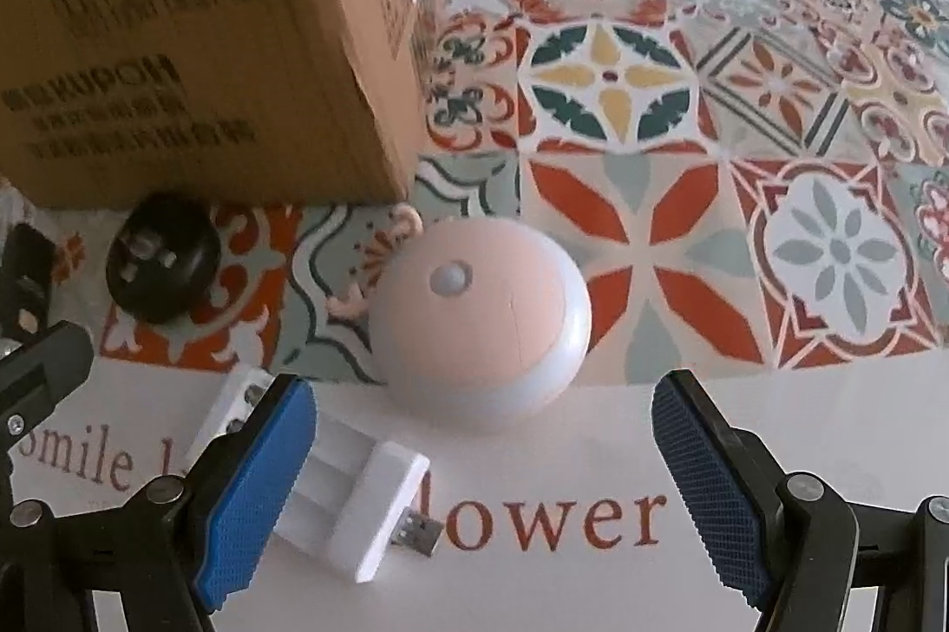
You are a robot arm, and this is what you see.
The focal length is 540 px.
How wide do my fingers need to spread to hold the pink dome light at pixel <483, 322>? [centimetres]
7.0 cm

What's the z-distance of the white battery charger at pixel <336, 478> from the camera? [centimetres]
15.5 cm

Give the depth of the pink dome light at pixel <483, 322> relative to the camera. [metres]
0.153 m

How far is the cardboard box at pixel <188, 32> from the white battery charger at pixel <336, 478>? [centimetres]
14.6 cm

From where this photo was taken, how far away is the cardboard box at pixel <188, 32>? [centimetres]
13.4 cm

